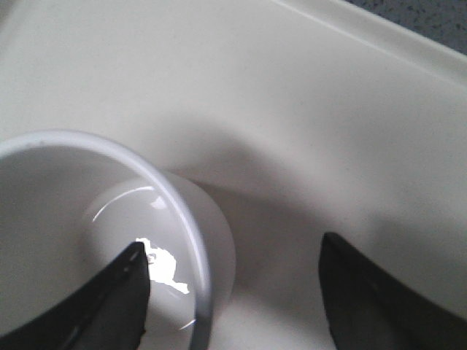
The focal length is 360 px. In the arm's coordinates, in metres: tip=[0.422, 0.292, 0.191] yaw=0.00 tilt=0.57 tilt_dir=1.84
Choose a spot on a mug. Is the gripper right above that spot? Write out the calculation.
Mug: pixel (175, 197)
Spot straight below the gripper: (260, 254)
Offset right in the image ≈ -0.014 m
Offset up in the image ≈ 0.020 m
Image right, in the arm's axes = (cos(yaw), sin(yaw)) = (cos(0.00), sin(0.00)) = (1.000, 0.000)
Image up, in the arm's axes = (-sin(yaw), cos(yaw)) = (0.000, 1.000)
Move = offset right × image right + offset up × image up = -0.014 × (1.000, 0.000) + 0.020 × (0.000, 1.000) = (-0.014, 0.020) m
Target = tip + move = (0.422, 0.292) + (-0.014, 0.020) = (0.408, 0.312) m
Distance to move = √((-0.014)² + 0.020²) = 0.024 m
Lined up (within 0.02 m)? 0.024 ≥ 0.02, so no
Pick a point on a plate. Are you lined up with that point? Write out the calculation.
Plate: pixel (291, 88)
Spot straight below the gripper: (260, 254)
Offset right in the image ≈ 0.019 m
Offset up in the image ≈ 0.082 m
Image right, in the arm's axes = (cos(yaw), sin(yaw)) = (cos(0.00), sin(0.00)) = (1.000, 0.000)
Image up, in the arm's axes = (-sin(yaw), cos(yaw)) = (0.000, 1.000)
Move = offset right × image right + offset up × image up = 0.019 × (1.000, 0.000) + 0.082 × (0.000, 1.000) = (0.019, 0.082) m
Target = tip + move = (0.422, 0.292) + (0.019, 0.082) = (0.441, 0.374) m
Distance to move = √(0.019² + 0.082²) = 0.084 m
Lined up (within 0.02 m)? 0.084 ≥ 0.02, so no
